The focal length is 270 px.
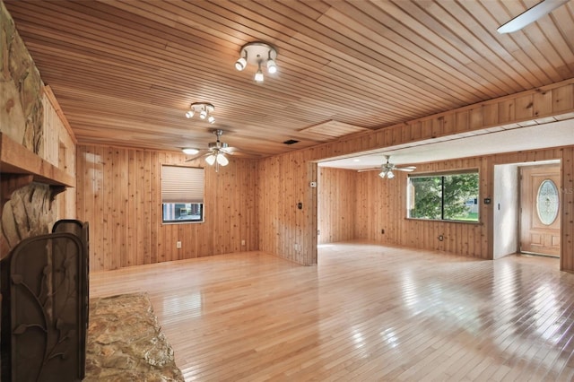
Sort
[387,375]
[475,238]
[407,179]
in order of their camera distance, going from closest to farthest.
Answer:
[387,375] → [475,238] → [407,179]

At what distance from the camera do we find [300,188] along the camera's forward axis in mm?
5906

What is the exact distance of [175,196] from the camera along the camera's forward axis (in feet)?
20.5

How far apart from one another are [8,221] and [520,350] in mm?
4103

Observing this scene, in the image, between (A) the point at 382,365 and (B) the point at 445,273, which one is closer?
(A) the point at 382,365

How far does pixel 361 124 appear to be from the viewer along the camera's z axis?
397 cm

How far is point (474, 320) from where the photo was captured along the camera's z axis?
3143 millimetres

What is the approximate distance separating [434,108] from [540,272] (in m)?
4.37

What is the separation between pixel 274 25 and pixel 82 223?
2.07 meters

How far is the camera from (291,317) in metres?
3.20

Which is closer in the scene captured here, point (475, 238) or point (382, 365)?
point (382, 365)

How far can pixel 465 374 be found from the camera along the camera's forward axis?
85.9 inches

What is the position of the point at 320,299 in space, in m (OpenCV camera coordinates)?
(0.47, 1.53, 3.77)

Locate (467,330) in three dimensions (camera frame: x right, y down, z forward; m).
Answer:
(1.95, 1.51, 2.90)

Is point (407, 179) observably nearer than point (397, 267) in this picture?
No

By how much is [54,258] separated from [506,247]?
8492 millimetres

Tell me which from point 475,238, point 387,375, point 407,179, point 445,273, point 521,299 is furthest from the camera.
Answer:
point 407,179

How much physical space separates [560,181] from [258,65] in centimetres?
674

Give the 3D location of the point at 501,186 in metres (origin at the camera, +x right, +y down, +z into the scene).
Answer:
(5.20, -0.12, 6.49)

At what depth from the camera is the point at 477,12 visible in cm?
164

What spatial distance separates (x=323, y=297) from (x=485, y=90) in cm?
319

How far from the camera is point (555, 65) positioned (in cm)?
227

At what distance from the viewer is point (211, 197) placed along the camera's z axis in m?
6.68
